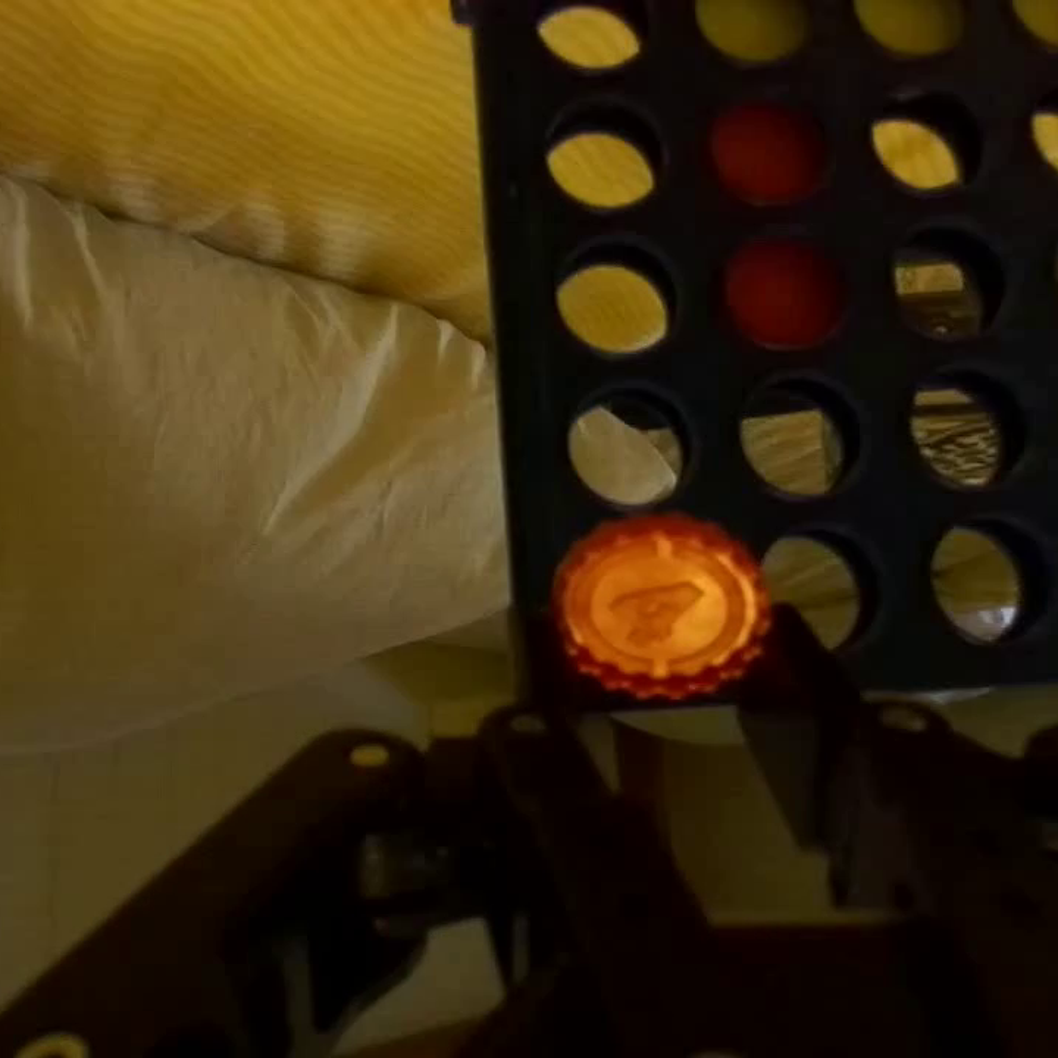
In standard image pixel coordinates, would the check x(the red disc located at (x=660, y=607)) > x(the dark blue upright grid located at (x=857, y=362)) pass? no
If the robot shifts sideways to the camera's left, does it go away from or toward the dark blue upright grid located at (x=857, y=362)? away from
